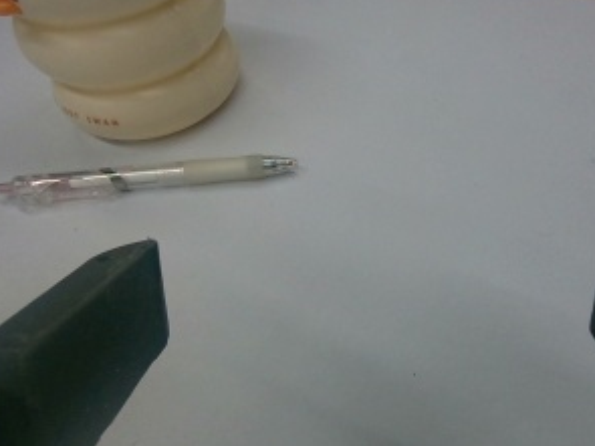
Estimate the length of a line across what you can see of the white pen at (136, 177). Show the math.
Physical span ≈ 14.3 cm
Opposite edges: (3, 194), (291, 158)
Span in pixels = √((291 - 3)² + (194 - 158)²) = 290 px
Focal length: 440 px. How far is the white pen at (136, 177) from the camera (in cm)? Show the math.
Depth = focal length · physical span / span in pixels = 440 · 14.3 / 290 = 21.7 cm
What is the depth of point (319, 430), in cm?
13.9
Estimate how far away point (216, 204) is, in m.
0.20
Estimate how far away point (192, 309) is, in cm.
17.0
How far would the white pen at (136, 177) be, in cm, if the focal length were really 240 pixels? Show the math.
Depth = focal length · physical span / span in pixels = 240 · 14.3 / 290 = 11.8 cm
